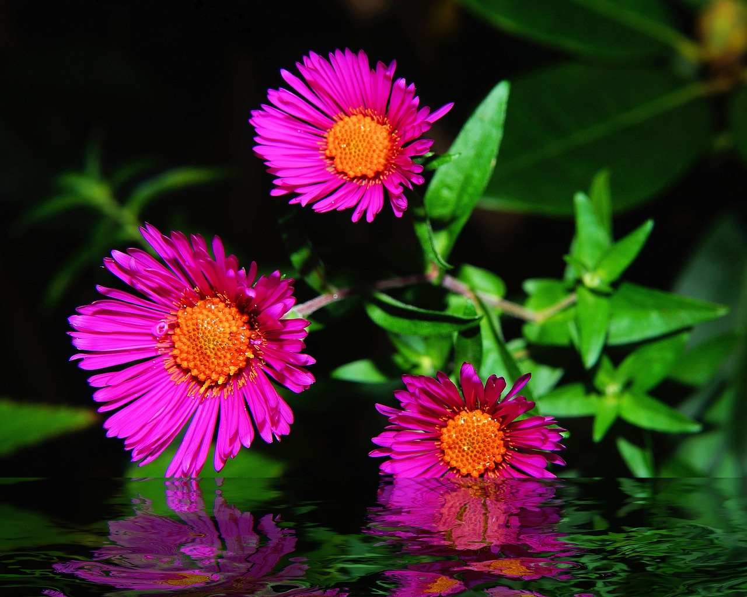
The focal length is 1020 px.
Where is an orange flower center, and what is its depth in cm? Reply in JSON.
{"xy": [212, 340], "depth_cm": 16.2}
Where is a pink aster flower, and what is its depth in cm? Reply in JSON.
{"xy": [191, 352], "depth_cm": 16.5}
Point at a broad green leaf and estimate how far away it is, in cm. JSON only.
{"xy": [596, 136], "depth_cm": 25.5}
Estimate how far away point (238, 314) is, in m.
0.157
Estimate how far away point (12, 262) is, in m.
0.318
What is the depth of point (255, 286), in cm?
14.5
